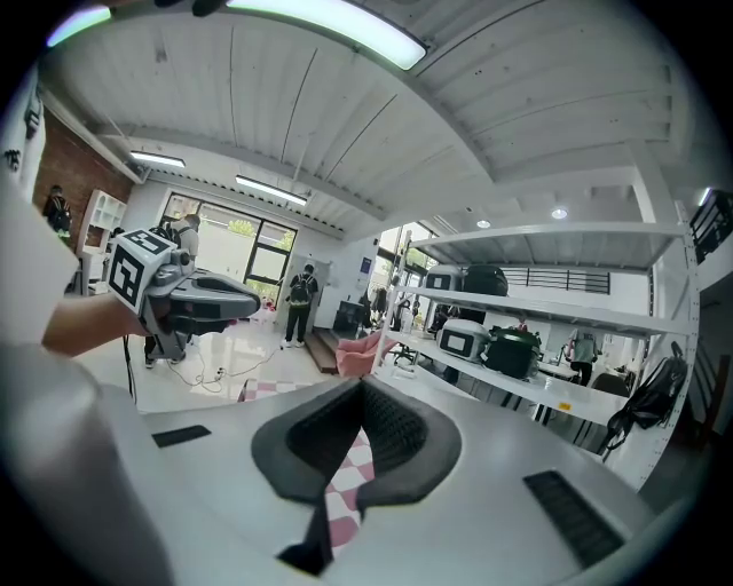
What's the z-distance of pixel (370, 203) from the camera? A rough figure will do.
111 in
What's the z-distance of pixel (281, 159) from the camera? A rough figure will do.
79 in
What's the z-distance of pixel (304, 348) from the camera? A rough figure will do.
124 in
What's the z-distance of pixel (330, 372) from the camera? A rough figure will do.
96 in
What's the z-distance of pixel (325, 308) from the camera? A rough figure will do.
174 in
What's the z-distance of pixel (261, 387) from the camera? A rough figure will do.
25 in
